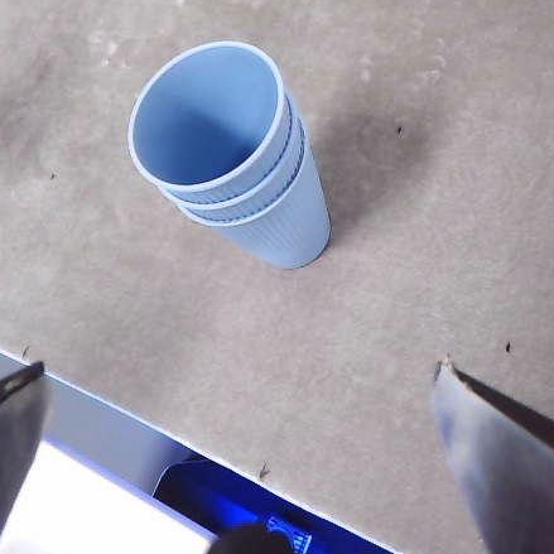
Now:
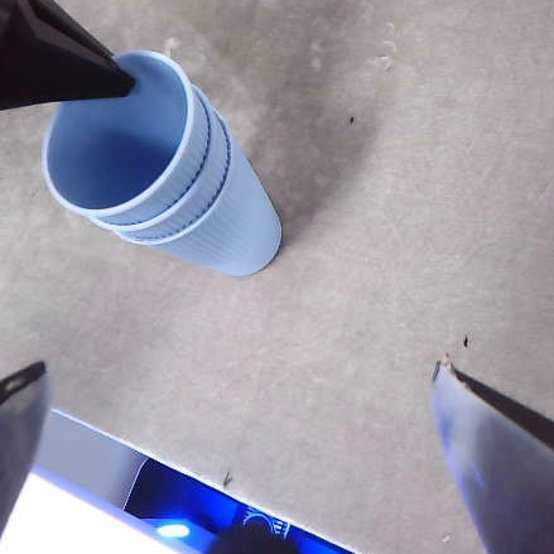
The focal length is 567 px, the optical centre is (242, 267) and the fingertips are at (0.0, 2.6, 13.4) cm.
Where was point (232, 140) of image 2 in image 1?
[305, 137]
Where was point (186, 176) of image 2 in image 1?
[266, 163]
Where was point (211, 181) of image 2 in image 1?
[285, 172]
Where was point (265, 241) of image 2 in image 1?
[315, 240]
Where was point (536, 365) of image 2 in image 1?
out of view
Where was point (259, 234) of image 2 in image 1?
[311, 231]
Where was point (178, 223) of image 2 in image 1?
[248, 209]
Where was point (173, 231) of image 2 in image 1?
[241, 216]
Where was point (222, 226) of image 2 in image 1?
[284, 218]
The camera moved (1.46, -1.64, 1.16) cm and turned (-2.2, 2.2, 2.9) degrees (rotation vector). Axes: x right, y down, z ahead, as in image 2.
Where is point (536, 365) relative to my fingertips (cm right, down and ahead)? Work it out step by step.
In image 1: out of view, so can't triangulate
Depth by eye ≈ 30.6 cm
Right of the camera = (x − centre x) × depth / focal length = (536 − 242) × 30.6 / 567 = 15.9 cm
Down from the camera = (y − centre y) × depth / focal length = (365 − 267) × 30.6 / 567 = 5.3 cm
From the fingertips = (right, down, depth) − fingertips = (15.9, 5.3, 30.6) − (0.0, 2.6, 13.4) = (15.9, 2.7, 17.2) cm
Between the fingers? no
